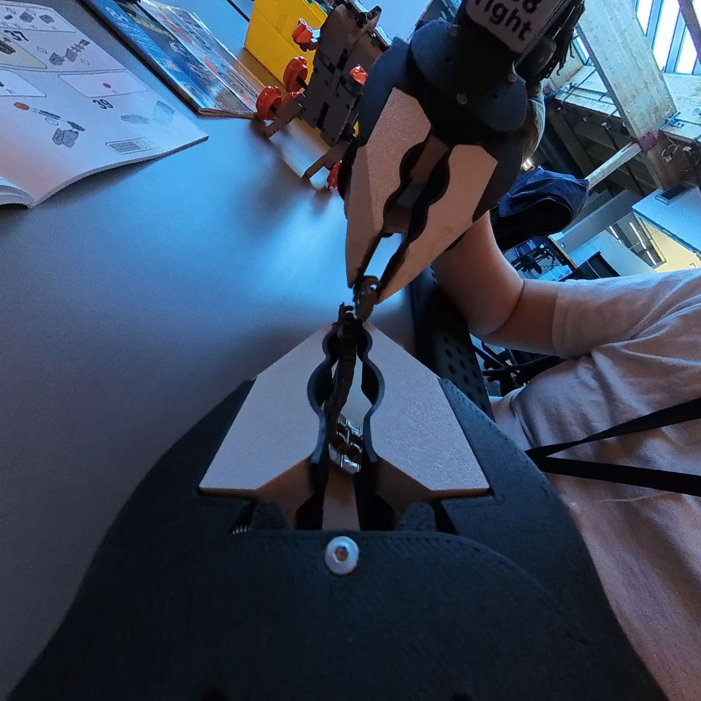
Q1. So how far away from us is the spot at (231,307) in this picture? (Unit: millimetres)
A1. 185 millimetres.

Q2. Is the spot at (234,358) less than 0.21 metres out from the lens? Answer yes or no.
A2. Yes.

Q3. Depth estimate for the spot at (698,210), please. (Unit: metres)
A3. 4.618 metres.

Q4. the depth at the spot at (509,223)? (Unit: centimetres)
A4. 119.9 centimetres.

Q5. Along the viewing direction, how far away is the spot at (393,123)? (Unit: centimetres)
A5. 14.0 centimetres.

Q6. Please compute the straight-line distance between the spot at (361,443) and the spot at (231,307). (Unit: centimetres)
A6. 12.0 centimetres.

